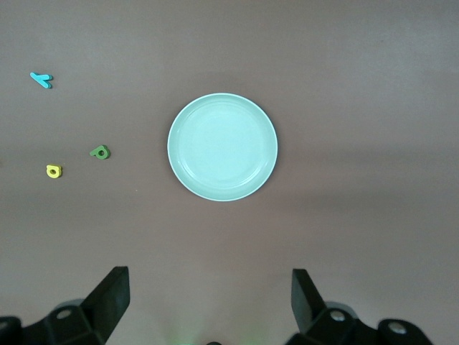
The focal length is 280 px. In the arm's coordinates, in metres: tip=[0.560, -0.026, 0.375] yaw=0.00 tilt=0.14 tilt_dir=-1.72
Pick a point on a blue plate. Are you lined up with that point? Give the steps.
Blue plate: at (222, 141)
Going straight down, the gripper lands at: (227, 155)
Error right in the image ≈ -0.009 m
Error up in the image ≈ 0.025 m
Image right, in the arm's axes = (cos(yaw), sin(yaw)) = (cos(0.00), sin(0.00)) = (1.000, 0.000)
Image up, in the arm's axes = (-sin(yaw), cos(yaw)) = (0.000, 1.000)
Move = error right × image right + error up × image up = -0.009 × (1.000, 0.000) + 0.025 × (0.000, 1.000) = (-0.009, 0.025) m
New position = tip + move = (0.560, -0.026) + (-0.009, 0.025) = (0.551, -0.001) m
Distance to move = √((-0.009)² + 0.025²) = 0.027 m
Lined up (within 0.02 m)? 0.027 ≥ 0.02, so no
